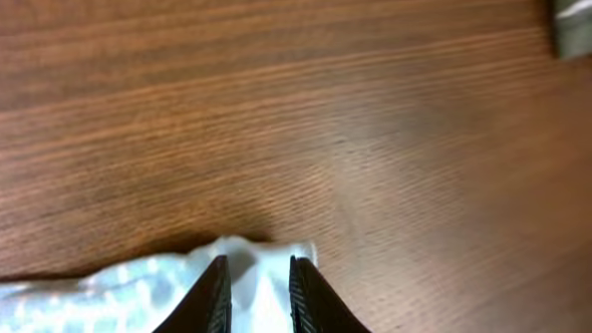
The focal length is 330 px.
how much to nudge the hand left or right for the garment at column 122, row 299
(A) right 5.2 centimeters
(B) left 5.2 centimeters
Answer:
(B)
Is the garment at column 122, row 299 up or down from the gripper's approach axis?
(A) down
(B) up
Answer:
(A)
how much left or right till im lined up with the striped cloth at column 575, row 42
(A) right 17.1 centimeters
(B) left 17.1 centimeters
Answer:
(A)
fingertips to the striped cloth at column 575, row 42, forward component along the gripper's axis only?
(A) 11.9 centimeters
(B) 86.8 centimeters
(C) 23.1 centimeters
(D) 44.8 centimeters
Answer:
(A)
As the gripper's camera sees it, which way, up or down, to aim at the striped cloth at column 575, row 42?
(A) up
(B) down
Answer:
(A)
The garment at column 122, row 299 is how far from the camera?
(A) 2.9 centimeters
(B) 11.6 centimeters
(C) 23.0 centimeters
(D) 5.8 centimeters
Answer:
(B)
